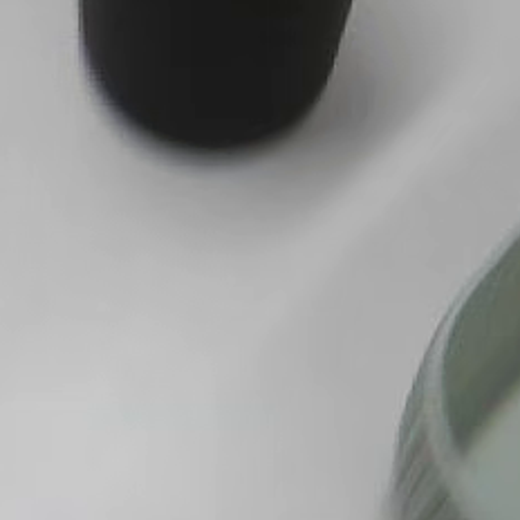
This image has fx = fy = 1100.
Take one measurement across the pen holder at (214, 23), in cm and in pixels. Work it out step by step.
Real size ≈ 7.2 cm
Edges: (84, 35), (339, 35)
Size in the image = 339 - 84 = 255 px
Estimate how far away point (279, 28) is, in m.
0.285
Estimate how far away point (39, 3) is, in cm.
33.6
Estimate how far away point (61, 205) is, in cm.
32.3
